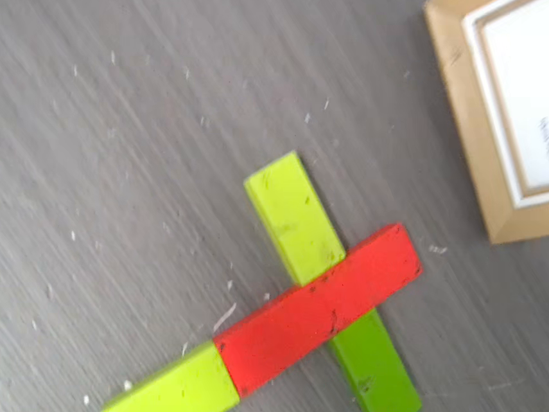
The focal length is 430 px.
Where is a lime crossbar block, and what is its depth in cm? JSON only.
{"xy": [281, 192], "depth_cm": 22.3}
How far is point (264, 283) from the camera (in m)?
0.233
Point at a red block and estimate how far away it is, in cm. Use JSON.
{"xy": [320, 307], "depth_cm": 22.4}
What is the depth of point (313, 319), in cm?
22.3
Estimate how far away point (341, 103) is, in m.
0.250
